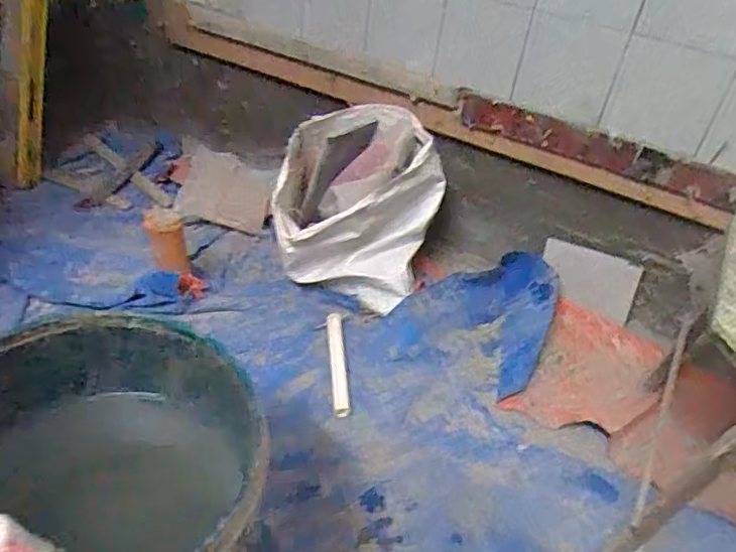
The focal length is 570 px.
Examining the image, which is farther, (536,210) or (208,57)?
(208,57)

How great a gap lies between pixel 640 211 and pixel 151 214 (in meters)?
0.896

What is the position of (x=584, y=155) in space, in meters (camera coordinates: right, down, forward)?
(0.348, -0.194, 0.924)

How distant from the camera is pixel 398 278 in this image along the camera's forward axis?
3.353ft

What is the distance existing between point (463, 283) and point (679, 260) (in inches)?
14.79

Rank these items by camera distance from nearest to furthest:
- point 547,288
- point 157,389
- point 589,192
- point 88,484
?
point 157,389 < point 88,484 < point 589,192 < point 547,288

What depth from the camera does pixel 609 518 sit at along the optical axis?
0.802 meters

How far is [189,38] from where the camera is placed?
1118 millimetres

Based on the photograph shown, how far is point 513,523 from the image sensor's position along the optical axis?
785 millimetres

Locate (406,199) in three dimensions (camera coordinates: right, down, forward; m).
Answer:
(0.065, -0.128, 0.969)

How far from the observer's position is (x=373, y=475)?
829 millimetres

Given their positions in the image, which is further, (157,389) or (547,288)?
(547,288)

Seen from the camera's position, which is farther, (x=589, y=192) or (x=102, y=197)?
(x=102, y=197)

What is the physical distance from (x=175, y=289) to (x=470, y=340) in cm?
52.5

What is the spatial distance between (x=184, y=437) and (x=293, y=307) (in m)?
0.401

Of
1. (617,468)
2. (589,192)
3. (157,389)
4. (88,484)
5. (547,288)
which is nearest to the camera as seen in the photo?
(157,389)

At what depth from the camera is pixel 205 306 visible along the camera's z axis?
3.360 ft

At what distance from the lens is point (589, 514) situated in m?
0.806

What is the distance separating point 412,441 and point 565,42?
66.1 cm

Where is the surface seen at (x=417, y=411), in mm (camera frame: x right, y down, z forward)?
(80, 217, 921)

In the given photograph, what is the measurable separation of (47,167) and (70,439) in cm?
83.0

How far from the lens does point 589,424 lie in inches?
35.95

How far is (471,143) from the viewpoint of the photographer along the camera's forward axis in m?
0.984
